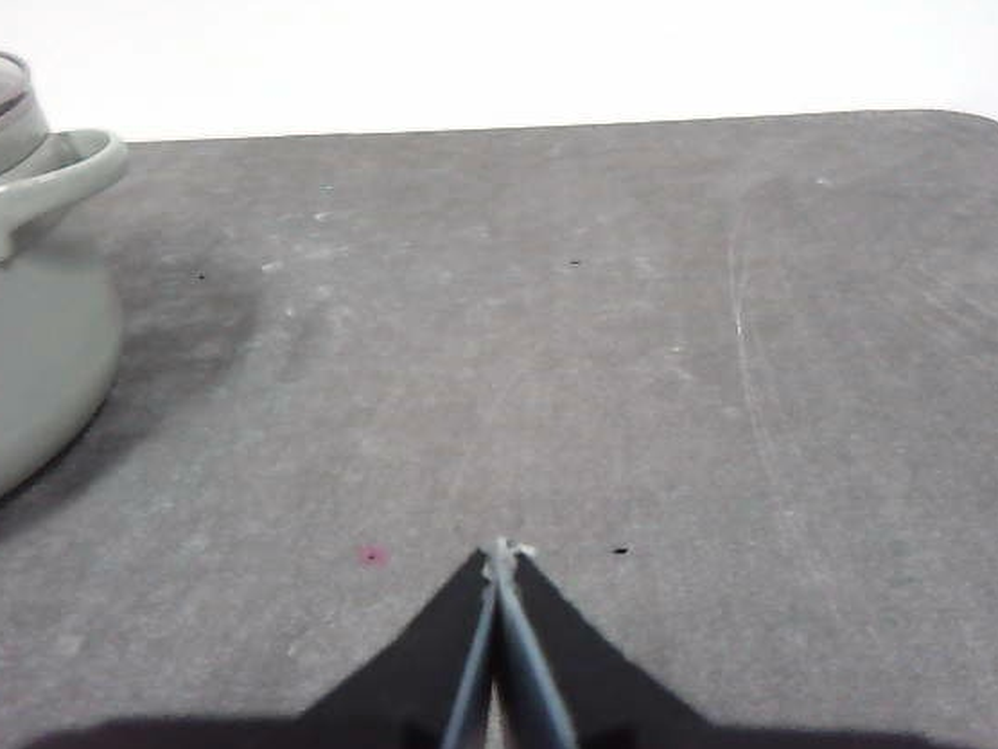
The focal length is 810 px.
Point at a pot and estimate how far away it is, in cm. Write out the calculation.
Pixel: (18, 304)
Opposite edges: (22, 63), (22, 480)
Apparent span = 480 - 63 = 417 px
Physical span ~ 15.6 cm
Distance = focal length * physical span / apparent span = 810 * 15.6 / 417 = 30.3 cm
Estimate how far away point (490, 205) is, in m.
0.567
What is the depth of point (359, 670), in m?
0.088
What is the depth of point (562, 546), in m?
0.292
